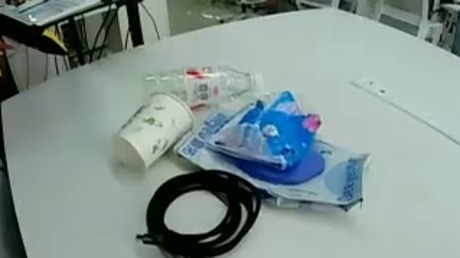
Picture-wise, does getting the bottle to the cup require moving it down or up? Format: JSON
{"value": "down"}
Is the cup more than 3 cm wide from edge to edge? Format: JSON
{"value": true}
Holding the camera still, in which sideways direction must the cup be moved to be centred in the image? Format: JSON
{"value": "right"}
